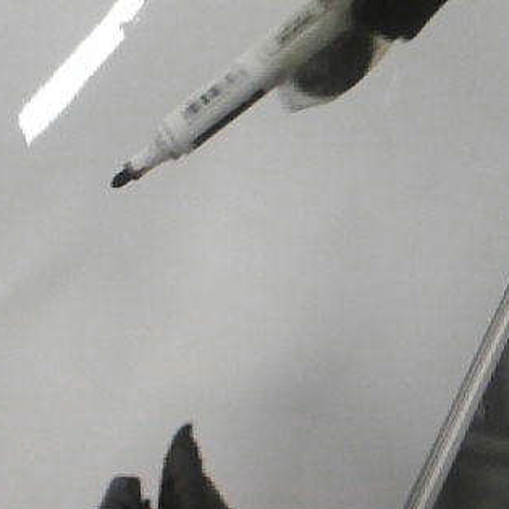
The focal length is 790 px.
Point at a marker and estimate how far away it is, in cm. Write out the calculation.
Location: (265, 63)
Edge pixels: (218, 76), (244, 109)
Size in the image = √((244 - 218)² + (109 - 76)²) = 42 px
Real size ≈ 1.3 cm
Depth = focal length × real size / size in the image = 790 × 1.3 / 42 = 24.5 cm
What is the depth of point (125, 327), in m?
0.40
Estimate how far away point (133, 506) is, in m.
0.11
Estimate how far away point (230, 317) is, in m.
0.43
